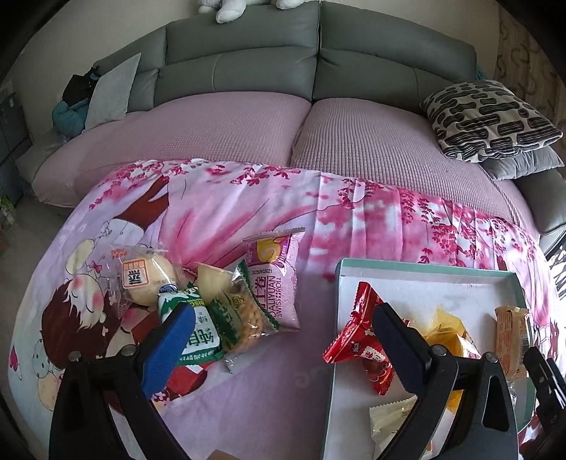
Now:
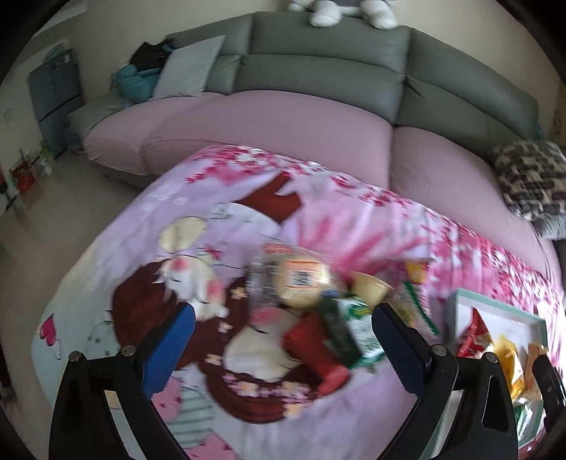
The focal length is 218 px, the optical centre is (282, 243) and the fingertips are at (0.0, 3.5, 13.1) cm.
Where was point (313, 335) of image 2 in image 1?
[146, 332]
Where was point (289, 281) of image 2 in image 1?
[127, 282]
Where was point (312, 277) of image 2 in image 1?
[142, 274]
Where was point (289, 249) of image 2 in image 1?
[124, 252]
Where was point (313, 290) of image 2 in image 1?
[149, 287]
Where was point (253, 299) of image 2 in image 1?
[118, 303]
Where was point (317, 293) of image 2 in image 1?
[154, 289]
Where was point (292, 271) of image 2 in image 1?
[128, 272]
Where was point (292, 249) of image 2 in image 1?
[126, 251]
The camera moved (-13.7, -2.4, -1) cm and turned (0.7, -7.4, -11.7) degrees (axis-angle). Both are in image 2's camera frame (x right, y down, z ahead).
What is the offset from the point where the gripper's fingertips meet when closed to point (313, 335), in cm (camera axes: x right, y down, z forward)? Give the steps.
In image 1: (146, 332)
Lens distortion: too large to triangulate
Depth by eye ~ 18.0 cm
Right of the camera ~ 2.8 cm
Down from the camera ~ 8.2 cm
From the fingertips = (right, down, depth) - fingertips = (2.8, 8.2, 18.0) - (0.0, 3.5, 13.1) = (2.8, 4.7, 4.9) cm
Is that point where the fingertips would close? no
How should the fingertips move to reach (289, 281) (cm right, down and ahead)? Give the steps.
In image 1: (127, 282)
Lens distortion: too large to triangulate
Depth by eye ~ 19.2 cm
Right of the camera = (x - centre x) * depth / focal length = (289 - 282) * 19.2 / 218 = 0.6 cm
Down from the camera = (y - centre y) * depth / focal length = (281 - 243) * 19.2 / 218 = 3.3 cm
From the fingertips = (right, down, depth) - fingertips = (0.6, 3.3, 19.2) - (0.0, 3.5, 13.1) = (0.6, -0.2, 6.1) cm
Is that point where the fingertips would close? no
